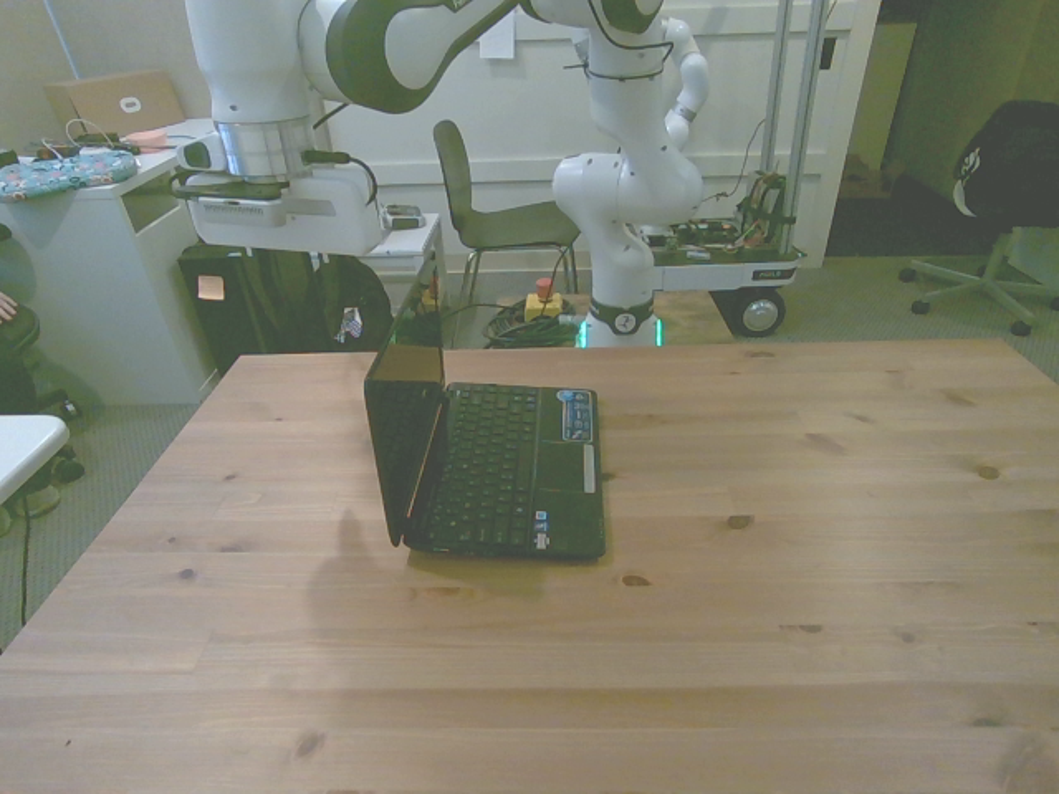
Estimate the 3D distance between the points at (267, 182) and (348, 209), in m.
0.08
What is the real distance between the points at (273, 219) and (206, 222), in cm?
8.3
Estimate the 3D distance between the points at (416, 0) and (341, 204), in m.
0.19
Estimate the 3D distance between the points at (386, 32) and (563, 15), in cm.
40.0
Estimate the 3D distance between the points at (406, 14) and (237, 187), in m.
0.23
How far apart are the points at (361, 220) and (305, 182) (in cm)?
6.2
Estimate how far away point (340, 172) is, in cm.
61.5
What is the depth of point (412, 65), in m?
0.56
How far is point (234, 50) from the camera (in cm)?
54.5
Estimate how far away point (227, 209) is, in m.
0.66
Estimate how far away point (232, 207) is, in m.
0.65
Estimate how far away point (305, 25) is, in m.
0.58
